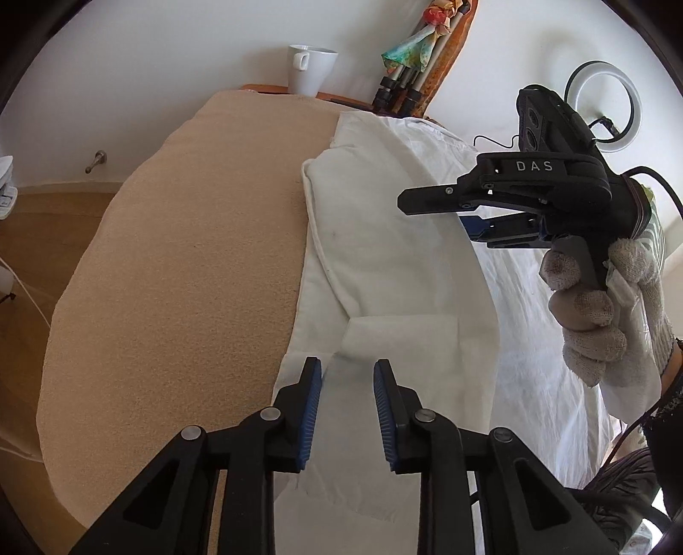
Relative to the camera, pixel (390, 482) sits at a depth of 10.9 centimeters.
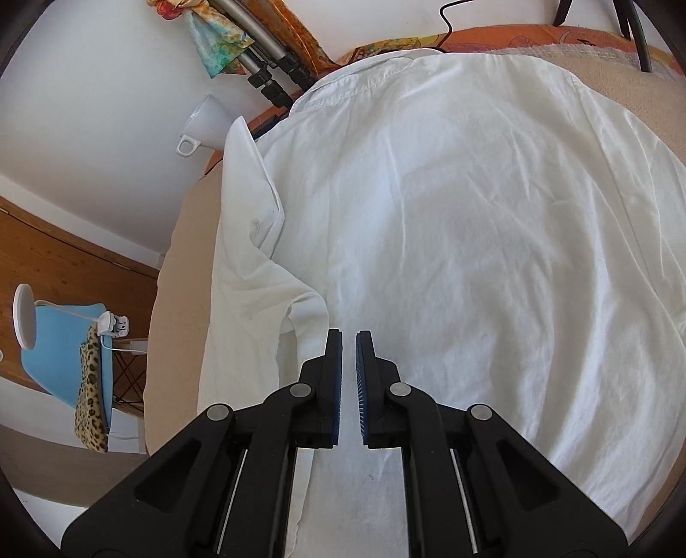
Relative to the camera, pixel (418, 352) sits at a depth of 12.2 centimeters.
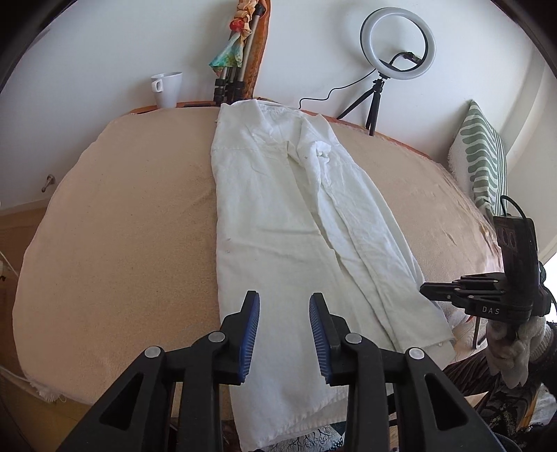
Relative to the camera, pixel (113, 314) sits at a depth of 13.2 centimeters.
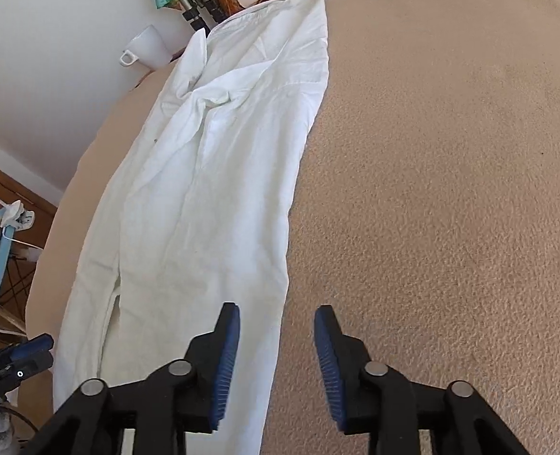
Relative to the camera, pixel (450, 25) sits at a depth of 19.4 centimeters.
